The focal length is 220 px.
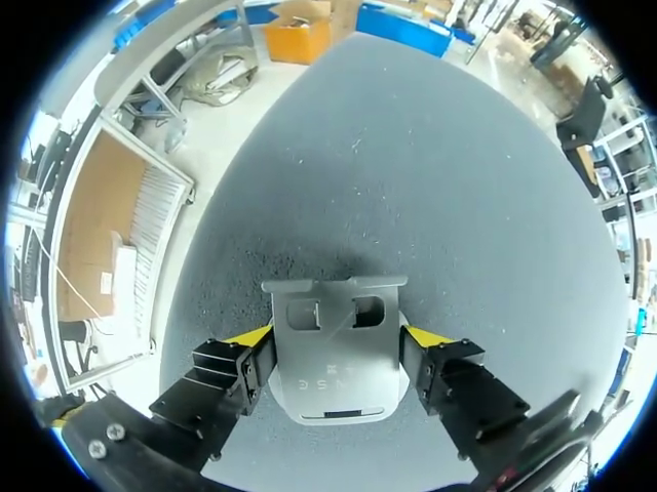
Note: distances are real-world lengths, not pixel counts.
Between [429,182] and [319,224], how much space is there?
76 mm

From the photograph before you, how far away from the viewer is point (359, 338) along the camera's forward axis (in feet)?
0.312

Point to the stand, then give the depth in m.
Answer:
(335,355), 0.094 m

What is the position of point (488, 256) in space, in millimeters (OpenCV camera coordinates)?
(104, 2, 124)

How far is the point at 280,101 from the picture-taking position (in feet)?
0.420

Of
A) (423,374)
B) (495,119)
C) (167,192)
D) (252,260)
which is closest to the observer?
(423,374)

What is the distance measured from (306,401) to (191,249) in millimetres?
112

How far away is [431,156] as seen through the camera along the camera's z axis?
0.129 meters

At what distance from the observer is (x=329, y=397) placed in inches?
3.55

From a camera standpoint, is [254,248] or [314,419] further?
[254,248]

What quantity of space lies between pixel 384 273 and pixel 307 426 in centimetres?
11.3

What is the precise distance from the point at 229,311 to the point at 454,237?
0.476 feet

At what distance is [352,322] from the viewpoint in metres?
0.096

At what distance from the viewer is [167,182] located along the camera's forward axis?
742mm

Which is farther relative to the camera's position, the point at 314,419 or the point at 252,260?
the point at 252,260

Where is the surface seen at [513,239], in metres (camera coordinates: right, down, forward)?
(0.136, -0.011, 0.127)

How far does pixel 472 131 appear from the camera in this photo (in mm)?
135

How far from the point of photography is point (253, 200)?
0.391 feet
